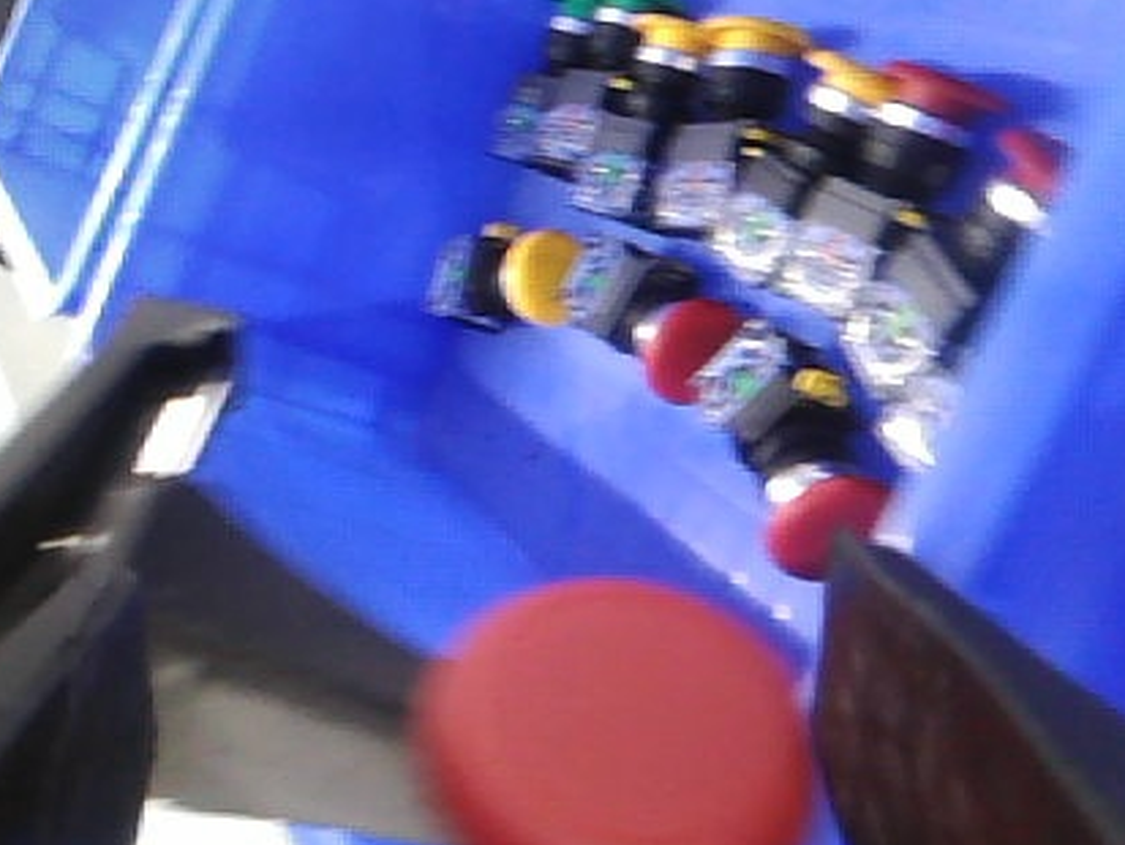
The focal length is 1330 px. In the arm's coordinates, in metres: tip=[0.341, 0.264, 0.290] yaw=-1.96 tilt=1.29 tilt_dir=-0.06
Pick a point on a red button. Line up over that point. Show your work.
Red button: at (611, 737)
Going straight down, the gripper lands at: (561, 690)
Error right in the picture ~ 0.002 m
Error up in the picture ~ -0.004 m
Picture right, in the arm's axes = (cos(yaw), sin(yaw)) = (cos(-1.96), sin(-1.96)) = (-0.379, -0.925)
Picture up, in the arm's axes = (-sin(yaw), cos(yaw)) = (0.925, -0.379)
Move = error right * picture right + error up * picture up = 0.002 * (-0.379, -0.925) + (-0.004) * (0.925, -0.379) = (-0.004, 0.000) m
New position = tip + move = (0.341, 0.264) + (-0.004, 0.000) = (0.337, 0.264) m
Length of the move = sqrt((-0.004)**2 + 0.000**2) = 0.004 m
Already lined up (within 0.02 m)? 0.004 < 0.02, so yes
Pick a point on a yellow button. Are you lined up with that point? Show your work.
Yellow button: at (537, 260)
Going straight down, the gripper lands at: (561, 690)
Error right in the picture ~ -0.162 m
Error up in the picture ~ 0.300 m
Picture right, in the arm's axes = (cos(yaw), sin(yaw)) = (cos(-1.96), sin(-1.96)) = (-0.379, -0.925)
Picture up, in the arm's axes = (-sin(yaw), cos(yaw)) = (0.925, -0.379)
Move = error right * picture right + error up * picture up = -0.162 * (-0.379, -0.925) + 0.300 * (0.925, -0.379) = (0.339, 0.036) m
New position = tip + move = (0.341, 0.264) + (0.339, 0.036) = (0.680, 0.300) m
Length of the move = sqrt(0.339**2 + 0.036**2) = 0.341 m
Lined up (within 0.02 m)? 0.341 >= 0.02, so no
